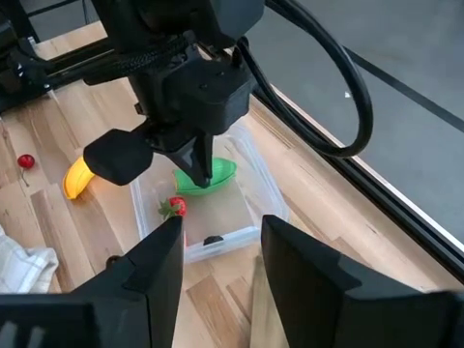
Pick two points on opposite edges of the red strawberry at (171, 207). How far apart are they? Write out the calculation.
Physical size ~ 4.0 cm
Edges: (158, 209), (186, 205)
Size in the image = sqrt((186 - 158)**2 + (209 - 205)**2) = 28 px
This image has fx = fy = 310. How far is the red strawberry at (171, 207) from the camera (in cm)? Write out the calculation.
Distance from the camera = focal length * physical size / size in the image = 310 * 4.0 / 28 = 44.3 cm
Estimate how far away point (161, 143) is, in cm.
28.5
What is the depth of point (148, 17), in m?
0.23
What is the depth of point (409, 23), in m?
2.10
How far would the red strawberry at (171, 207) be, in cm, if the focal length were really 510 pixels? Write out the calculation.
Distance from the camera = focal length * physical size / size in the image = 510 * 4.0 / 28 = 72.9 cm
